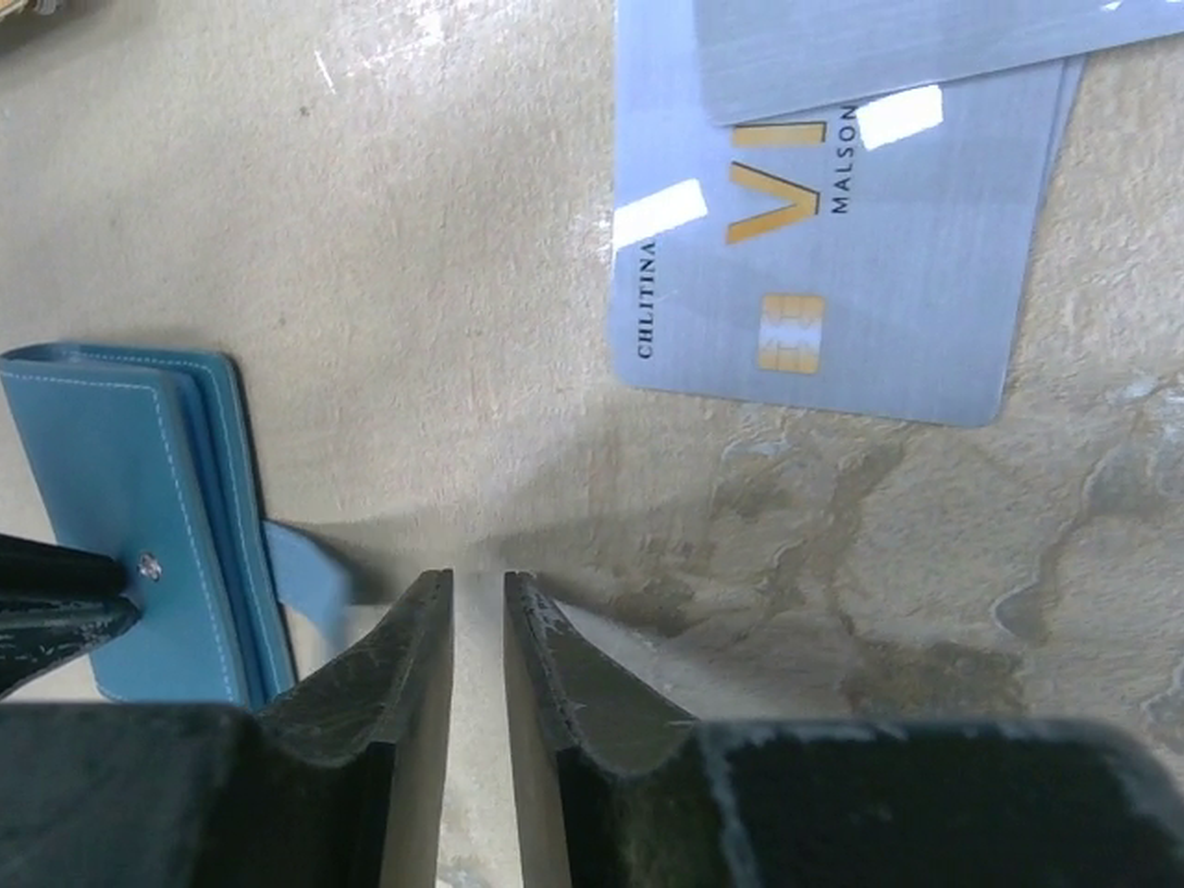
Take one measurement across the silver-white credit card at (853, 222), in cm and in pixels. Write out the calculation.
Real size ≈ 5.4 cm
Edge pixels: (616, 185), (1027, 250)
Size in the image = √((1027 - 616)² + (250 - 185)²) = 416 px
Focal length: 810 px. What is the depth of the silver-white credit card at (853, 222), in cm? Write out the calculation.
Distance from the camera = focal length · real size / size in the image = 810 · 5.4 / 416 = 10.5 cm
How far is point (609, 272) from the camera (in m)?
0.127
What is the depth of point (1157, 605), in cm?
10.1
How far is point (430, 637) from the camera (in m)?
0.107
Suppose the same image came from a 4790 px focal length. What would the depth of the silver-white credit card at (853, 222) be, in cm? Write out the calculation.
Distance from the camera = focal length · real size / size in the image = 4790 · 5.4 / 416 = 62.2 cm
